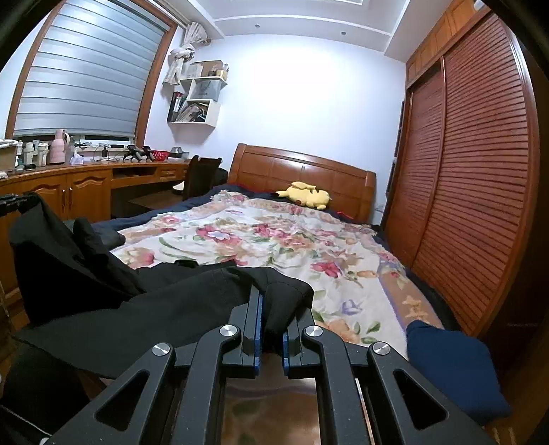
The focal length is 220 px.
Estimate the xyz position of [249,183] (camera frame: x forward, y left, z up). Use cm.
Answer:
(198.0, 22.0, 35.1)

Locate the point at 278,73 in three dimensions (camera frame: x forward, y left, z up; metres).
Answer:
(1.859, -0.045, 1.478)

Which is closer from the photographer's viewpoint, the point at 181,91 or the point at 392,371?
the point at 392,371

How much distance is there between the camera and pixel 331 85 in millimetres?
1825

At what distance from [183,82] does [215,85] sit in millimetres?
388

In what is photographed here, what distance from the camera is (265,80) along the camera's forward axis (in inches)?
74.17

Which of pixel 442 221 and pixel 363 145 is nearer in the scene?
pixel 442 221

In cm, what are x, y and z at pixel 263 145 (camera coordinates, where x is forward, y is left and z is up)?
(200.3, 9.9, 72.3)

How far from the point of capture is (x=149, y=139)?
2055 millimetres

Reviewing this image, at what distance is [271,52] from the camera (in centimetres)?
182.0

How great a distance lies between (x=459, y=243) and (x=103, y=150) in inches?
89.61

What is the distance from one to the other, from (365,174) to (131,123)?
7.539 ft

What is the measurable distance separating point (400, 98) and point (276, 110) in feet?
4.200

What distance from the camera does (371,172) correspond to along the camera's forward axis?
1.856 m

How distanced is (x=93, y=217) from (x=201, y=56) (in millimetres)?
2020

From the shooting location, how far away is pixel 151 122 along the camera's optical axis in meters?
2.012

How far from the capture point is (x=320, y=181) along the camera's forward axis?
1926 millimetres

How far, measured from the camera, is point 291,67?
6.013 ft

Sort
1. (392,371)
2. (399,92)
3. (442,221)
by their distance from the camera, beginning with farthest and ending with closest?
(399,92) → (442,221) → (392,371)

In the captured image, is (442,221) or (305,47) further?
(305,47)

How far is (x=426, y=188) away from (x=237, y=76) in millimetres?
1984

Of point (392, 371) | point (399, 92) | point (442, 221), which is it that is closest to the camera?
point (392, 371)

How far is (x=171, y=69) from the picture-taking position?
70.74 inches
